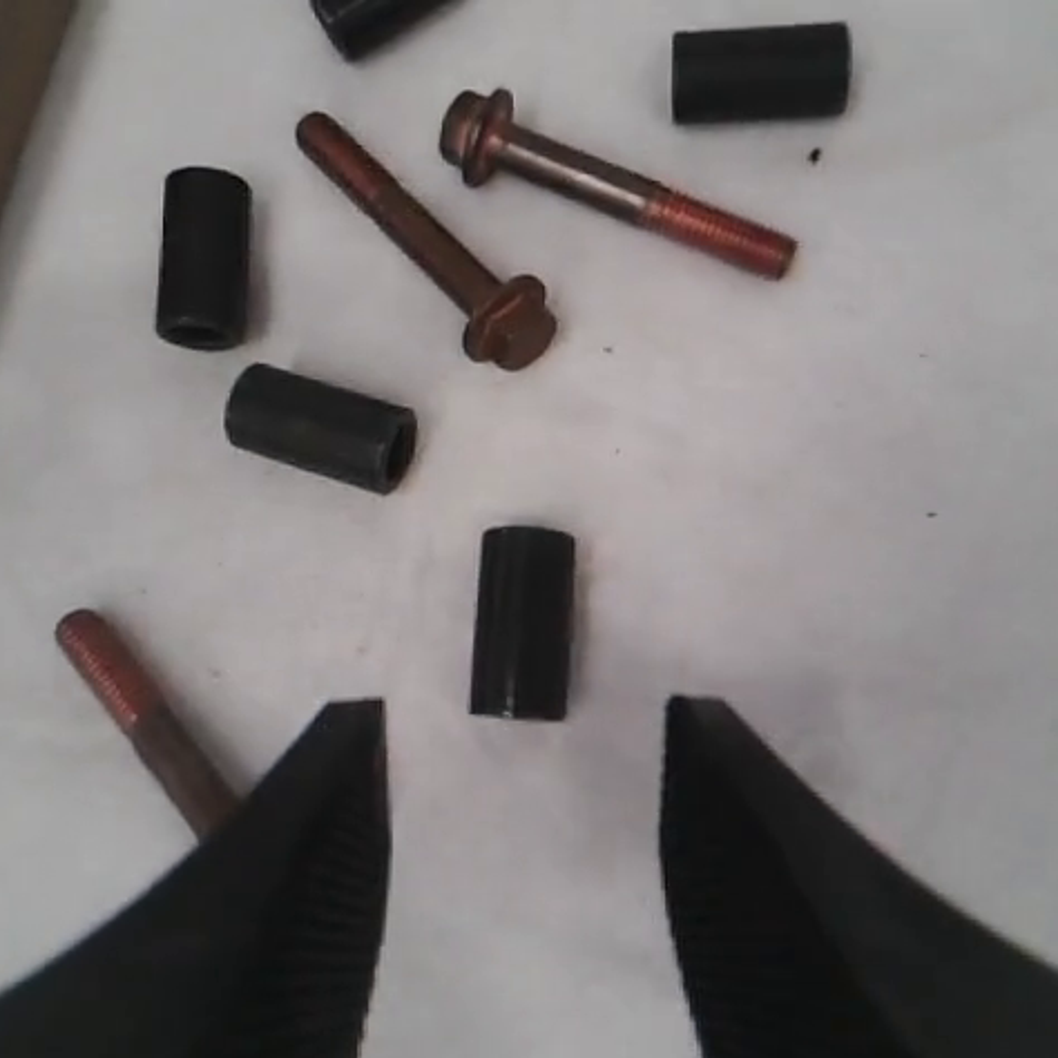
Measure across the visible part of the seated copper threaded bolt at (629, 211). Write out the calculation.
Physical span ~ 6.6 cm
Edge pixels: (447, 117), (732, 265)
Span in the image = sqrt((732 - 447)**2 + (265 - 117)**2) = 321 px
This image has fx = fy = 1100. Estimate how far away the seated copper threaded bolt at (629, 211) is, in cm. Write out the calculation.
Distance from the camera = focal length * physical span / span in the image = 1100 * 6.6 / 321 = 22.6 cm
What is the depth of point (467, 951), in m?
0.203
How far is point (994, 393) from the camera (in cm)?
20.9
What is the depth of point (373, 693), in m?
0.216
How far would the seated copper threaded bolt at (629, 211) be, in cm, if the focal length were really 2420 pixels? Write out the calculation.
Distance from the camera = focal length * physical span / span in the image = 2420 * 6.6 / 321 = 49.8 cm
